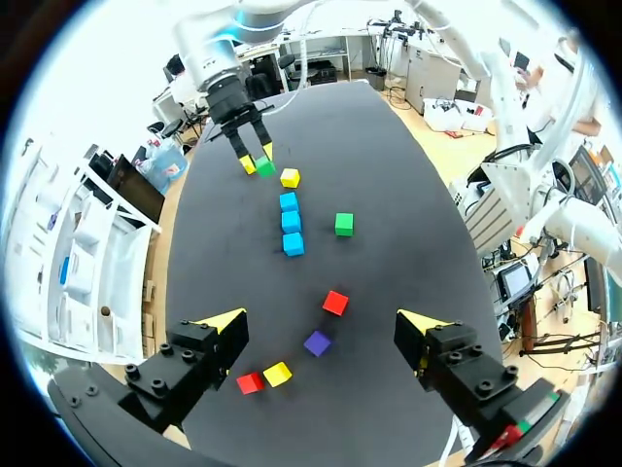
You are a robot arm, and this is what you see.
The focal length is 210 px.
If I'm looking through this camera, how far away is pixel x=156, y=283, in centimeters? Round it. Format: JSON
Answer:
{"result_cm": 122}
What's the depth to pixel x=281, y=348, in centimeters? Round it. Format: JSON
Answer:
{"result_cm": 30}
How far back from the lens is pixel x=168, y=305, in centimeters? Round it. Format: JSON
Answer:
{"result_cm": 35}
